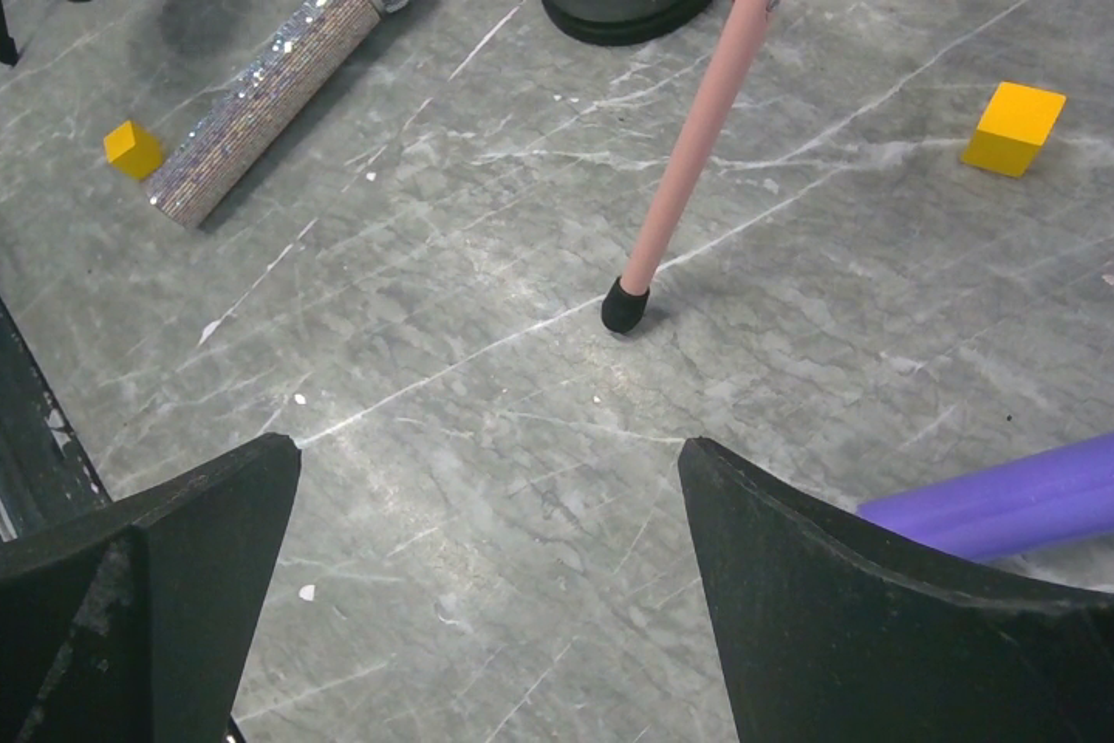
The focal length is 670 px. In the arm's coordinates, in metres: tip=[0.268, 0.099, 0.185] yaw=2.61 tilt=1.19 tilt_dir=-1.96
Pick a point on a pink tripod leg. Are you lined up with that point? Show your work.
Pink tripod leg: at (649, 248)
Going straight down, the gripper lands at: (621, 517)
Error right in the image: about 0.025 m
Error up in the image: about 0.109 m
Image right, in the arm's axes = (cos(yaw), sin(yaw)) = (cos(2.61), sin(2.61)) = (-0.862, 0.507)
Image up, in the arm's axes = (-sin(yaw), cos(yaw)) = (-0.507, -0.862)
Move = error right * image right + error up * image up = 0.025 * (-0.862, 0.507) + 0.109 * (-0.507, -0.862) = (-0.077, -0.081) m
Target = tip + move = (0.268, 0.099) + (-0.077, -0.081) = (0.191, 0.018) m
Length of the move = sqrt((-0.077)^2 + (-0.081)^2) = 0.112 m
Lined up (within 0.02 m)? 0.112 >= 0.02, so no
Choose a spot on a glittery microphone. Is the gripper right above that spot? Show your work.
Glittery microphone: at (307, 50)
Going straight down, the gripper lands at: (621, 517)
Error right in the image: about -0.174 m
Error up in the image: about 0.280 m
Image right, in the arm's axes = (cos(yaw), sin(yaw)) = (cos(2.61), sin(2.61)) = (-0.862, 0.507)
Image up, in the arm's axes = (-sin(yaw), cos(yaw)) = (-0.507, -0.862)
Move = error right * image right + error up * image up = -0.174 * (-0.862, 0.507) + 0.280 * (-0.507, -0.862) = (0.008, -0.330) m
Target = tip + move = (0.268, 0.099) + (0.008, -0.330) = (0.276, -0.231) m
Length of the move = sqrt(0.008^2 + (-0.330)^2) = 0.330 m
Lined up (within 0.02 m)? 0.330 >= 0.02, so no
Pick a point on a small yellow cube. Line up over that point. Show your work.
Small yellow cube: at (1023, 112)
Going straight down, the gripper lands at: (621, 517)
Error right in the image: about 0.181 m
Error up in the image: about 0.158 m
Image right, in the arm's axes = (cos(yaw), sin(yaw)) = (cos(2.61), sin(2.61)) = (-0.862, 0.507)
Image up, in the arm's axes = (-sin(yaw), cos(yaw)) = (-0.507, -0.862)
Move = error right * image right + error up * image up = 0.181 * (-0.862, 0.507) + 0.158 * (-0.507, -0.862) = (-0.236, -0.044) m
Target = tip + move = (0.268, 0.099) + (-0.236, -0.044) = (0.032, 0.055) m
Length of the move = sqrt((-0.236)^2 + (-0.044)^2) = 0.240 m
Lined up before moving (within 0.02 m)? 0.240 >= 0.02, so no
